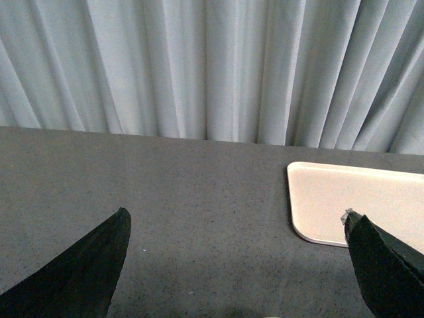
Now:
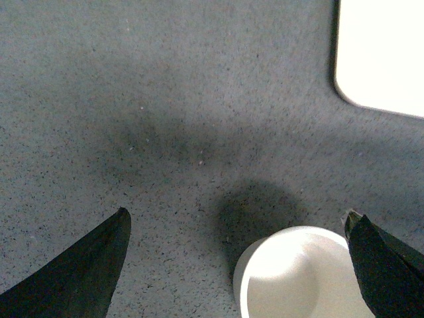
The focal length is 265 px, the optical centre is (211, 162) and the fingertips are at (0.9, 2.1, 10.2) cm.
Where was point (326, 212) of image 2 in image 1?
out of view
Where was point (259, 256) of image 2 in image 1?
out of view
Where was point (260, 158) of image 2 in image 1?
[241, 288]
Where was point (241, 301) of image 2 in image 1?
out of view
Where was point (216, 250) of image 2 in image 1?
out of view
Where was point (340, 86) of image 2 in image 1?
[298, 228]
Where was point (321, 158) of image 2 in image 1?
[293, 286]
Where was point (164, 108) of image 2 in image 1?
[162, 250]
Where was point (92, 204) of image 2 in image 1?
out of view
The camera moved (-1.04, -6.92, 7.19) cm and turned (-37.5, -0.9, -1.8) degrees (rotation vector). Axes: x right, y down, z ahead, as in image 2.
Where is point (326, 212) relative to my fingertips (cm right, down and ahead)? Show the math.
Match in image 1: out of view, so can't triangulate
Depth by eye ≈ 26.2 cm
Right of the camera = (x - centre x) × depth / focal length = (326 - 211) × 26.2 / 265 = 11.4 cm
Down from the camera = (y - centre y) × depth / focal length = (212 - 162) × 26.2 / 265 = 4.9 cm
Offset = (right, down, depth) - fingertips = (11.4, 4.9, 26.2) - (0.9, 2.1, 10.2) = (10.5, 2.8, 16.0) cm
Between the fingers? no
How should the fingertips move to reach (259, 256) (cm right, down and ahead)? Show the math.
Match in image 1: out of view, so can't triangulate
Depth by eye ≈ 16.9 cm
Right of the camera = (x - centre x) × depth / focal length = (259 - 211) × 16.9 / 265 = 3.1 cm
Down from the camera = (y - centre y) × depth / focal length = (256 - 162) × 16.9 / 265 = 6.0 cm
Offset = (right, down, depth) - fingertips = (3.1, 6.0, 16.9) - (0.9, 2.1, 10.2) = (2.2, 3.9, 6.7) cm
Between the fingers? no
